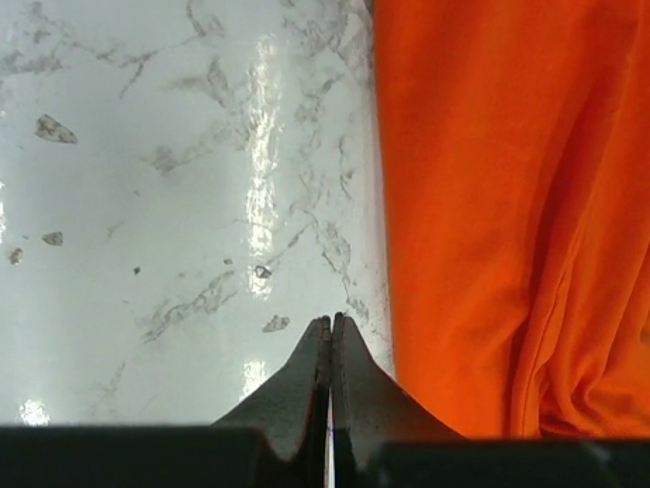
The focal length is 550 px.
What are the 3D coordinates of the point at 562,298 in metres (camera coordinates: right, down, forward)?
(0.114, 0.026, 0.261)

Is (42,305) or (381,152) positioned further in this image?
(381,152)

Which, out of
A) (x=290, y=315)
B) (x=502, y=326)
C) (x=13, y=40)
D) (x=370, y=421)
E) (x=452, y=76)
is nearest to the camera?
(x=370, y=421)

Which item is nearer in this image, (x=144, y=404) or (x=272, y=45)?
(x=272, y=45)

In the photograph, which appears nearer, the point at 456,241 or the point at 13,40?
the point at 13,40

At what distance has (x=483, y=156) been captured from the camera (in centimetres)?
21.6

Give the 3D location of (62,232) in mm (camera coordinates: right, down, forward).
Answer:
(-81, -3, 171)

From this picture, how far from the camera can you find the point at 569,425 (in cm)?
30.7

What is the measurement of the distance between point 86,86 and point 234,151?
4.7cm

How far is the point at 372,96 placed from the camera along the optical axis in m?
0.191

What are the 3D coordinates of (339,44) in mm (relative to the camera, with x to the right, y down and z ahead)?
(5, -64, 178)

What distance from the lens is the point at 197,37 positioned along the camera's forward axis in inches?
6.37

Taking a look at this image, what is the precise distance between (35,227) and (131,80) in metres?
0.053

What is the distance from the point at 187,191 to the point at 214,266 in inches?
1.17

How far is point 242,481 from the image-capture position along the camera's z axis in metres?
0.033

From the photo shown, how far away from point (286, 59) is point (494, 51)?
0.077 m

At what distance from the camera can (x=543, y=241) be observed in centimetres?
24.8

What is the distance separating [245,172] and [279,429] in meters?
0.122

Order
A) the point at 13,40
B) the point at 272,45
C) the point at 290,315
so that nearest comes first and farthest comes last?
the point at 13,40, the point at 272,45, the point at 290,315

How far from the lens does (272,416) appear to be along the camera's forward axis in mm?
81

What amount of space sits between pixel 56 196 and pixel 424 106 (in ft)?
0.406

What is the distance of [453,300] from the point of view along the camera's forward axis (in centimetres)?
24.0

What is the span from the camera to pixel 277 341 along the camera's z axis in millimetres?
221
